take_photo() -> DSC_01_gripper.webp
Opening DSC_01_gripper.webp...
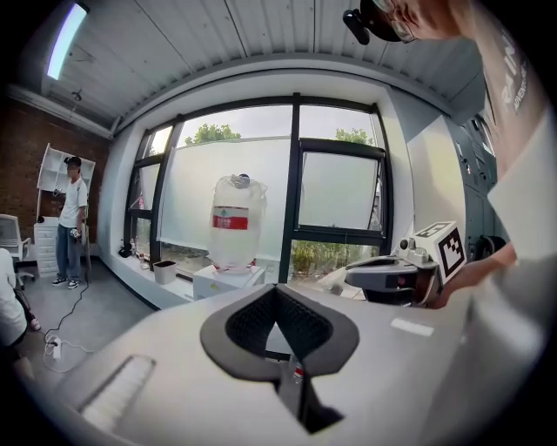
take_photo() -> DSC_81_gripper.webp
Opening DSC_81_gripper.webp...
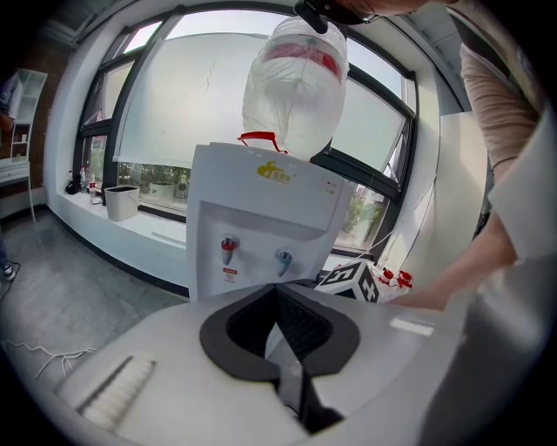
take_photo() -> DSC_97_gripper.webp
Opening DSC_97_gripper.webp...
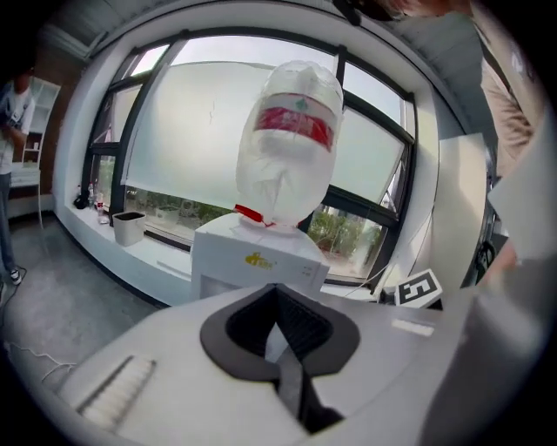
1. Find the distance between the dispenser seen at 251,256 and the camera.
approximately 10.0 inches
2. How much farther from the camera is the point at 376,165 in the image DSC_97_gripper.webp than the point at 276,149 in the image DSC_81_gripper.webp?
28.7 inches
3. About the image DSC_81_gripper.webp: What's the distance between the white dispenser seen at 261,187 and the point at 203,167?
approximately 4.3 inches
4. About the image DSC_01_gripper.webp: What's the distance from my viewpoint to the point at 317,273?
approximately 47.4 inches
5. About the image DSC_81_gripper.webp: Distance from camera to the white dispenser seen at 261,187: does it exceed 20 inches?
no
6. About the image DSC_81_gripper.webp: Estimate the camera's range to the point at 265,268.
approximately 11.0 inches
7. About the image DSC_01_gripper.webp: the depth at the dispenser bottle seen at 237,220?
approximately 22.3 inches
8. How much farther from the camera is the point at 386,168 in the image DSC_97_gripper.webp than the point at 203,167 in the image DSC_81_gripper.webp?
31.7 inches
